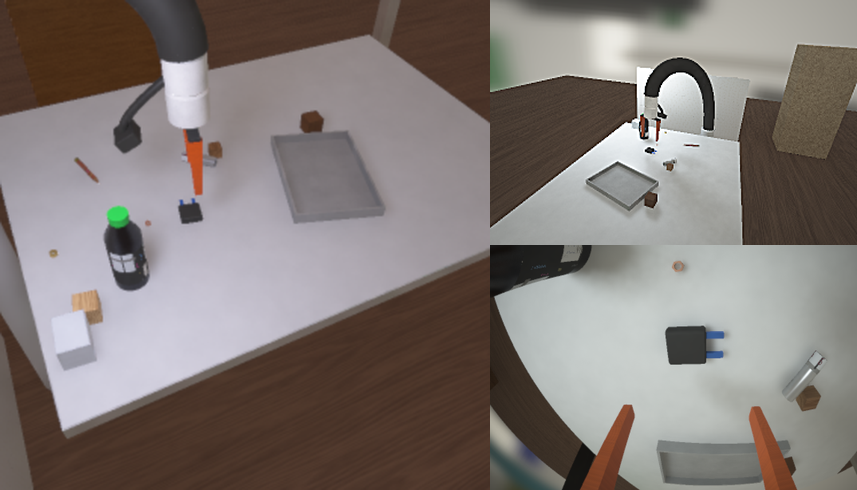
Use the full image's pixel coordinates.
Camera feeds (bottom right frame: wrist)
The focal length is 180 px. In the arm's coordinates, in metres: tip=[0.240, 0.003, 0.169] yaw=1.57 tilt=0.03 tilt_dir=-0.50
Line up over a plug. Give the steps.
Plug: pixel (690, 345)
Spot straight below the gripper: (693, 360)
Gap right in the image ≈ -0.003 m
Gap up in the image ≈ 0.017 m
Image right, in the arm's axes = (cos(yaw), sin(yaw)) = (cos(1.57), sin(1.57)) = (0.001, 1.000)
Image up, in the arm's axes = (-sin(yaw), cos(yaw)) = (-1.000, 0.001)
Move = gap right × image right + gap up × image up = -0.003 × (0.001, 1.000) + 0.017 × (-1.000, 0.001) = (-0.017, -0.003) m
New position = tip + move = (0.240, 0.003) + (-0.017, -0.003) = (0.223, 0.000) m
Distance to move = √((-0.017)² + (-0.003)²) = 0.017 m
Lined up to begin with (within 0.02 m)? 0.017 < 0.02, so yes
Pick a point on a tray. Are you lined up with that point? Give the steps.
Tray: pixel (711, 464)
Spot straight below the gripper: (693, 360)
Gap right in the image ≈ 0.036 m
Gap up in the image ≈ -0.257 m
Image right, in the arm's axes = (cos(yaw), sin(yaw)) = (cos(1.57), sin(1.57)) = (0.001, 1.000)
Image up, in the arm's axes = (-sin(yaw), cos(yaw)) = (-1.000, 0.001)
Move = gap right × image right + gap up × image up = 0.036 × (0.001, 1.000) + (-0.257) × (-1.000, 0.001) = (0.257, 0.036) m
New position = tip + move = (0.240, 0.003) + (0.257, 0.036) = (0.497, 0.039) m
Distance to move = √(0.257² + 0.036²) = 0.260 m
Lined up (within 0.02 m)? 0.260 ≥ 0.02, so no
